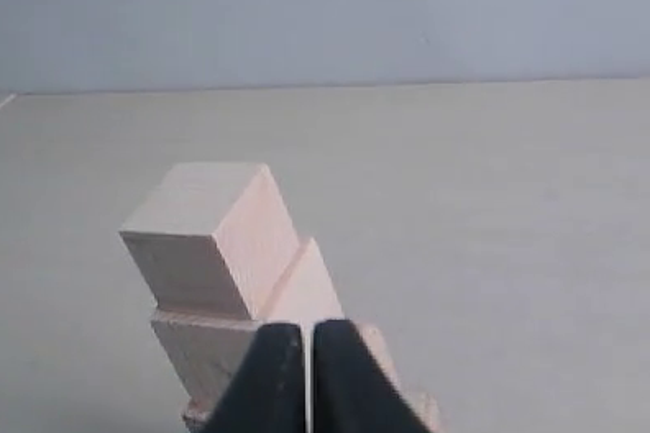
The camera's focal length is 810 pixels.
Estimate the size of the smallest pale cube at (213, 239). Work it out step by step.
Physical size ≈ 6.0 cm
Edge pixels: (177, 166), (253, 318)
Apparent size = √((253 - 177)² + (318 - 166)²) = 170 px
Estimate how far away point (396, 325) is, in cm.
51.2
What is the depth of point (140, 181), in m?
0.769
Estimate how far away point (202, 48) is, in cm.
85.3
